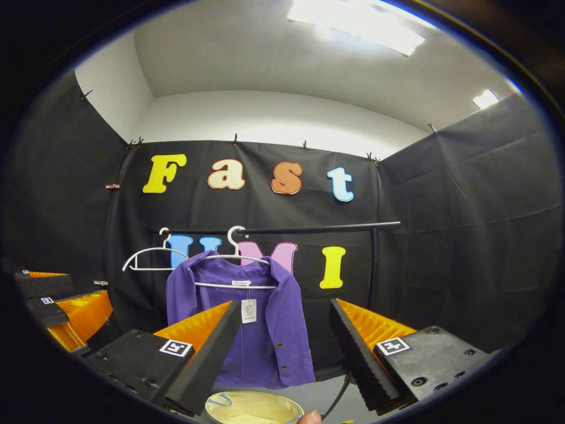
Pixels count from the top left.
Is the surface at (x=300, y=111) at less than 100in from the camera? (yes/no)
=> Yes.
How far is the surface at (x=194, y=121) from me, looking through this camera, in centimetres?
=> It's about 162.6cm away.
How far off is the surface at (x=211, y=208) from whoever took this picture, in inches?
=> Close to 41.2in.
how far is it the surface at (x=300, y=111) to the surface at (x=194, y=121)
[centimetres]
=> Roughly 119.0cm in a straight line.
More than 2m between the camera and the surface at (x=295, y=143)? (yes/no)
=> No.
